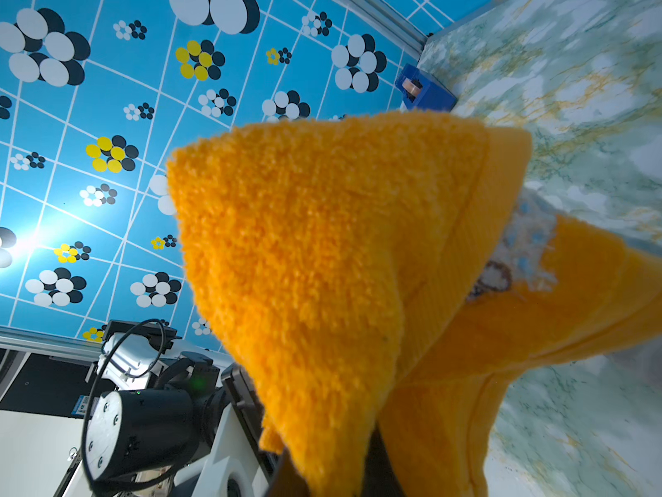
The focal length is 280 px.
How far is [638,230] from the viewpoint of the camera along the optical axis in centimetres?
24.2

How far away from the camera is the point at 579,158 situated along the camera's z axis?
297 mm

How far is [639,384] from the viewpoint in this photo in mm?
220

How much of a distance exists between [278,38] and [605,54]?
0.603 meters

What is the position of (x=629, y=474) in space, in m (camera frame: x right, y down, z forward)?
(0.215, 0.153, 0.211)

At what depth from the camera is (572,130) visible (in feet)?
1.023

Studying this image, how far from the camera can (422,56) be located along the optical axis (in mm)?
697

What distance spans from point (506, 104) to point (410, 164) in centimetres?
44.8

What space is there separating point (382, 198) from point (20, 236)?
949 mm

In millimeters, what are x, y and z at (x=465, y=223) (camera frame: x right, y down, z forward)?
(31, -6, 66)

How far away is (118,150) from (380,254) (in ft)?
2.634

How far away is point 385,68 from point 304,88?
21.9 cm

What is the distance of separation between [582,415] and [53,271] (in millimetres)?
1018

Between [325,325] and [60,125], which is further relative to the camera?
[60,125]

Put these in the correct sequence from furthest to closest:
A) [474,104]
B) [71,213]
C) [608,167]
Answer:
[71,213]
[474,104]
[608,167]

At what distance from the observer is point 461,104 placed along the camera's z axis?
19.37 inches

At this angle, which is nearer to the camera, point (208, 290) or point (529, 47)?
point (208, 290)

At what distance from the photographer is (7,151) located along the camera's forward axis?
1.897 ft

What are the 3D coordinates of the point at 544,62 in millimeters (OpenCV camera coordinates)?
(280, -228, 371)

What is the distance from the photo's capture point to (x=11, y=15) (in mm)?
512

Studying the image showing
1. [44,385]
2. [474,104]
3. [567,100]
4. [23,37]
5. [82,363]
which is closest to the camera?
[567,100]

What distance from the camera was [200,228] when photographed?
5.9cm

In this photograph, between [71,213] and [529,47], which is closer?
[529,47]
